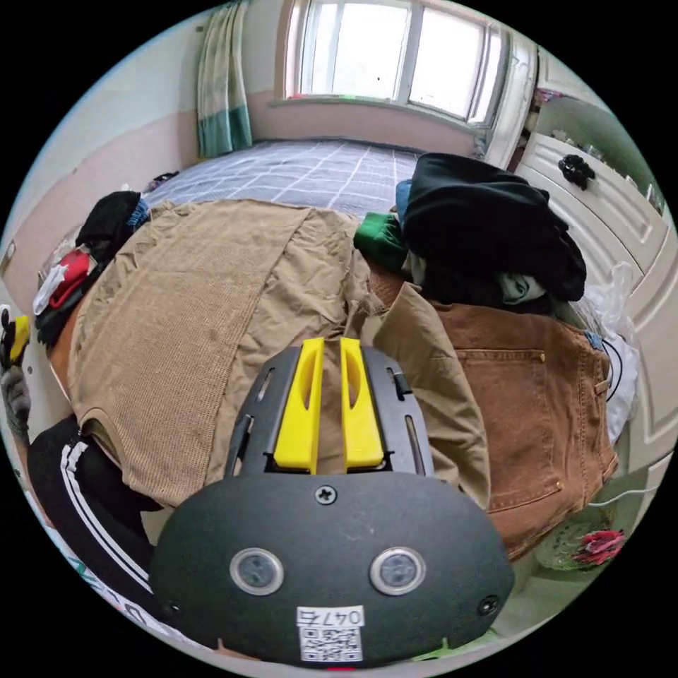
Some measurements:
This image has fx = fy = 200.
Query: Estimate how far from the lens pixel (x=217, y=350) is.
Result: 0.312 m
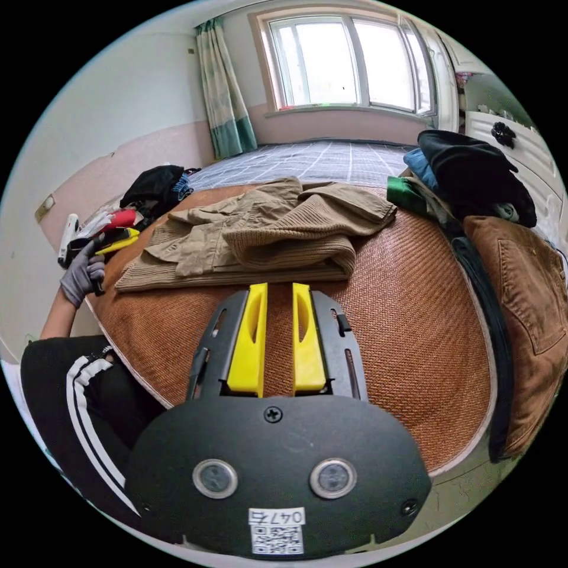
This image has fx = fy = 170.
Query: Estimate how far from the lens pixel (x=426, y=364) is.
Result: 0.160 m
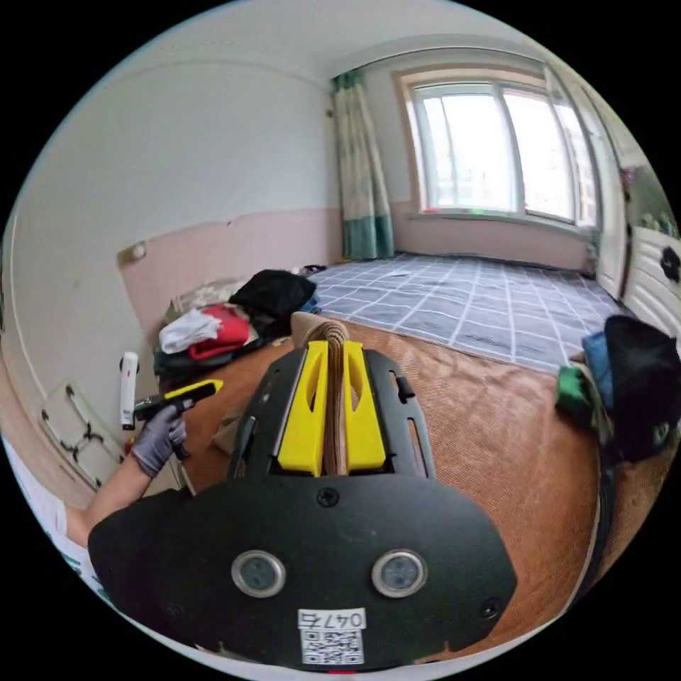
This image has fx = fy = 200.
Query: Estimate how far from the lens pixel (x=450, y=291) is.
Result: 1.091 m
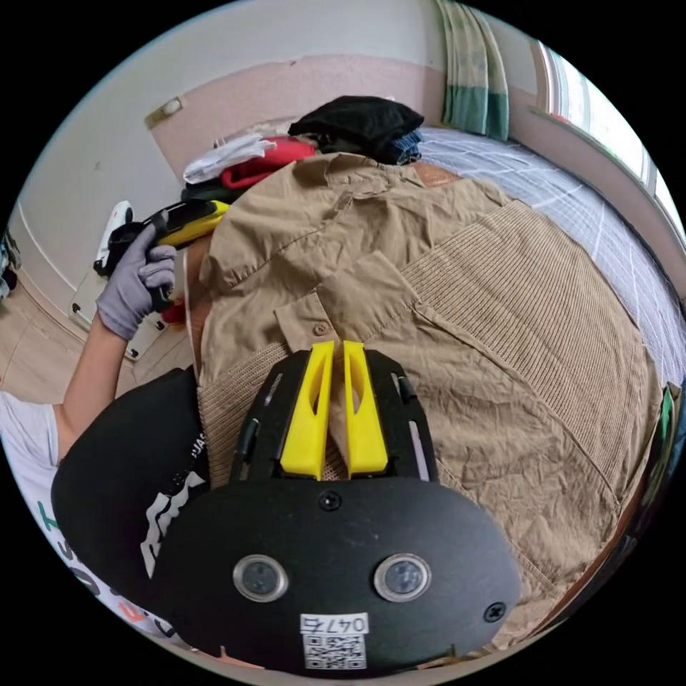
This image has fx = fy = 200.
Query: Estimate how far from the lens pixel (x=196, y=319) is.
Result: 0.313 m
